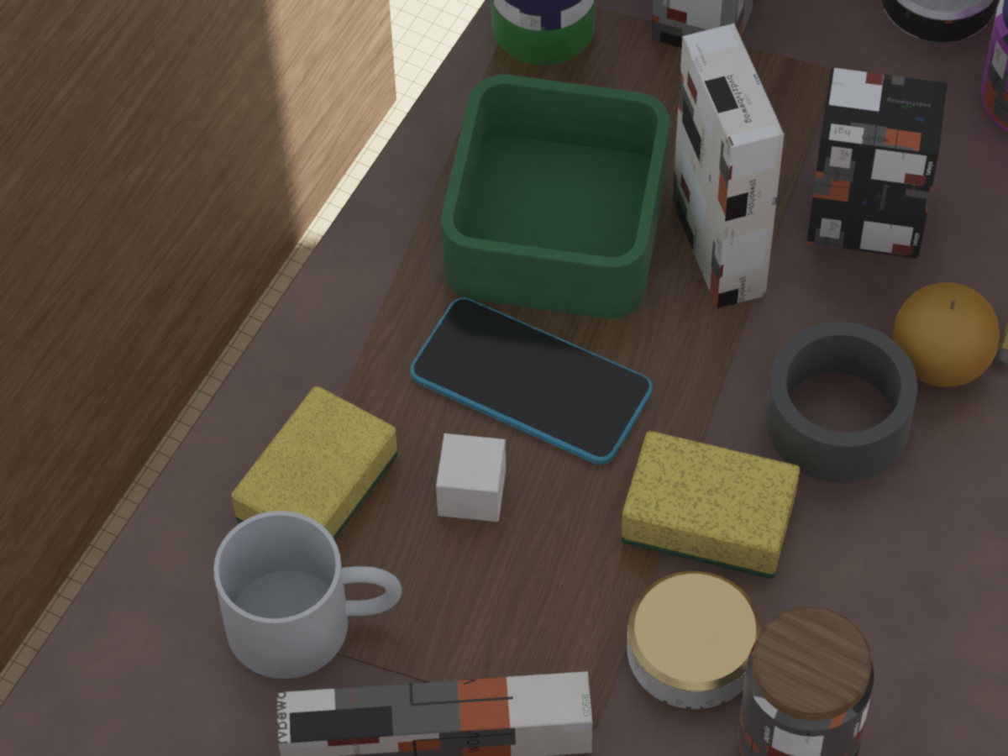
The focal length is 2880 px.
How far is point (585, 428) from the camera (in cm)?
193.5
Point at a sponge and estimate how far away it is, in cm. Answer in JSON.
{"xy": [319, 464], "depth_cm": 189.2}
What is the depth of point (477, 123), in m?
2.019
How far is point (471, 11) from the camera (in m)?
3.073
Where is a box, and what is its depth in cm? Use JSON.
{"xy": [726, 165], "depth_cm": 186.1}
